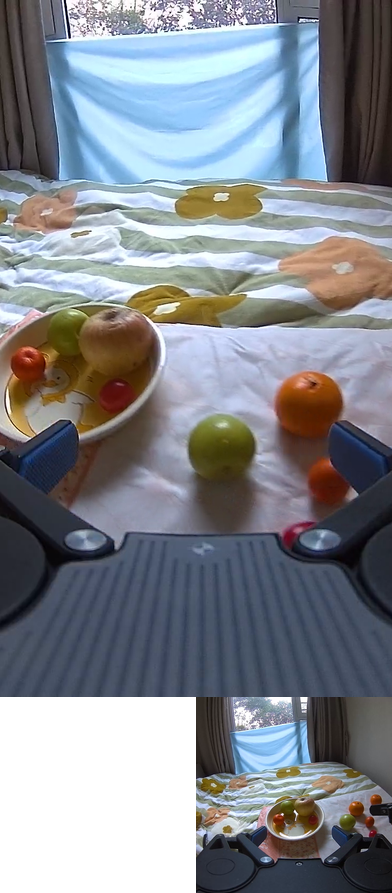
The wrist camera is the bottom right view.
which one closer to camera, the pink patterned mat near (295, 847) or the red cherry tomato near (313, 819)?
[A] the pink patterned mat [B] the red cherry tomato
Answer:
[A]
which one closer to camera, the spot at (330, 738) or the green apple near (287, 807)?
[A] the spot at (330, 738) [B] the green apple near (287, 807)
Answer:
[B]
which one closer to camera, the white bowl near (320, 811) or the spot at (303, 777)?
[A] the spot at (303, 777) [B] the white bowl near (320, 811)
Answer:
[B]
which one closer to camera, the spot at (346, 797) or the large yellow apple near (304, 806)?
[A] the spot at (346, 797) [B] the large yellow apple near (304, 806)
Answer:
[B]
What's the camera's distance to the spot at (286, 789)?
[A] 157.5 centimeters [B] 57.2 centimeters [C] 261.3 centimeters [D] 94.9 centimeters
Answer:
[D]
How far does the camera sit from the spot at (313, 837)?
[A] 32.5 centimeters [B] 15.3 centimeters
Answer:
[A]
